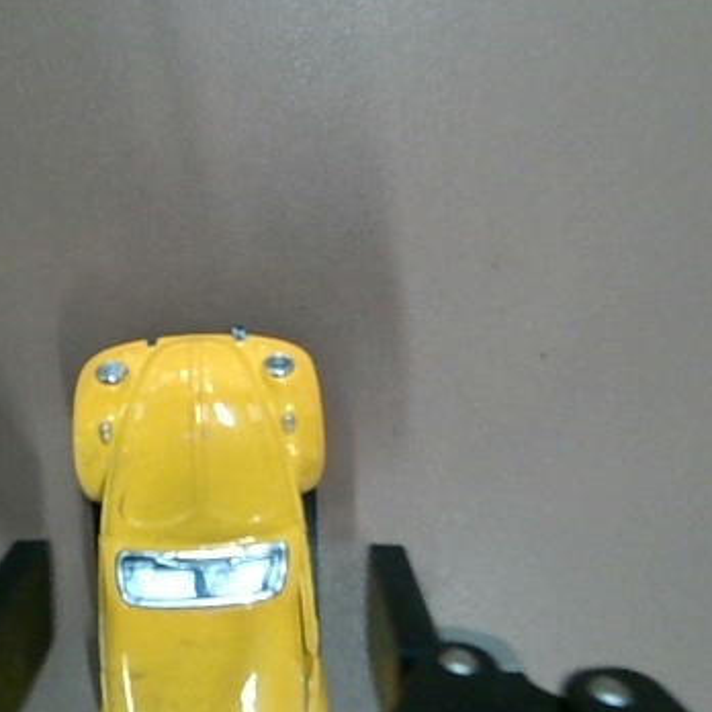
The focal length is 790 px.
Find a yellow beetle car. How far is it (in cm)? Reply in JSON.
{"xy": [203, 588], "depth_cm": 13.5}
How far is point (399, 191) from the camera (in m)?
0.164
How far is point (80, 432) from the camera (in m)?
0.145
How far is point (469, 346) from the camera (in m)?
0.170
